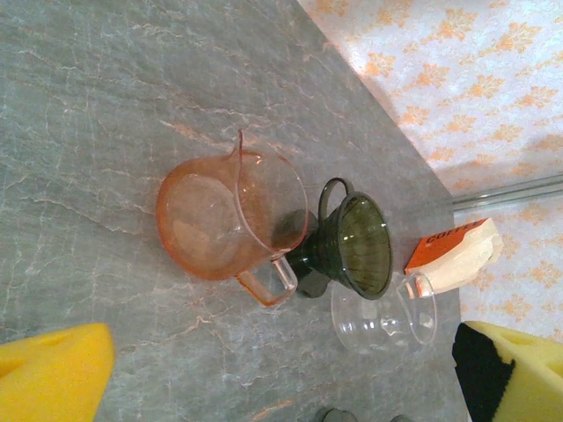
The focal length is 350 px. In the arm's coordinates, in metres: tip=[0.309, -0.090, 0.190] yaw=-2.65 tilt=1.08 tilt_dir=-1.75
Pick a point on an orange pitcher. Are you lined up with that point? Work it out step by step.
Orange pitcher: at (227, 208)
Where the gripper would land, going straight down: (58, 331)
Error right in the image: about 0.122 m
Error up in the image: about 0.106 m
Image right, in the arm's axes = (cos(yaw), sin(yaw)) = (cos(-2.65), sin(-2.65)) = (-0.882, -0.472)
Image up, in the arm's axes = (-sin(yaw), cos(yaw)) = (0.472, -0.882)
Move = error right * image right + error up * image up = 0.122 * (-0.882, -0.472) + 0.106 * (0.472, -0.882) = (-0.058, -0.151) m
Target = tip + move = (0.309, -0.090) + (-0.058, -0.151) = (0.251, -0.241) m
Length of the move = sqrt((-0.058)^2 + (-0.151)^2) = 0.162 m
Lined up (within 0.02 m)? 0.162 >= 0.02, so no
